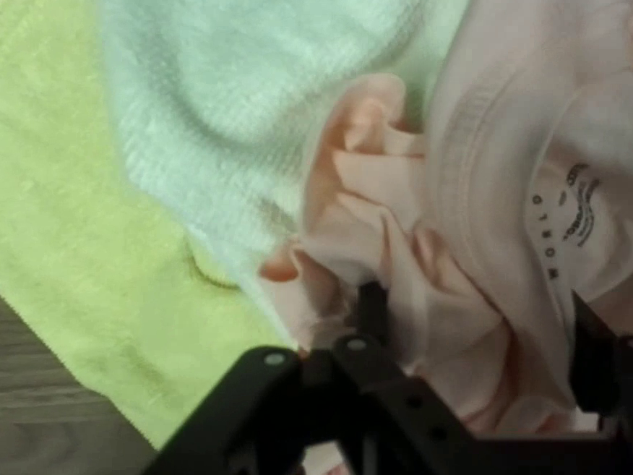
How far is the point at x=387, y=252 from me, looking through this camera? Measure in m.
About 0.157m.
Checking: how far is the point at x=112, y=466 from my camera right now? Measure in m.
The camera is 0.276m from the point at x=112, y=466.
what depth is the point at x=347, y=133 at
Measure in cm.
Close to 16.7cm.
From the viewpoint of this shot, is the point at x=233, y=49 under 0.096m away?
No.
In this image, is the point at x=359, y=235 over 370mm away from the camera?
No.
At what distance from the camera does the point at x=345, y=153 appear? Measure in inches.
Roughly 6.5in from the viewpoint.
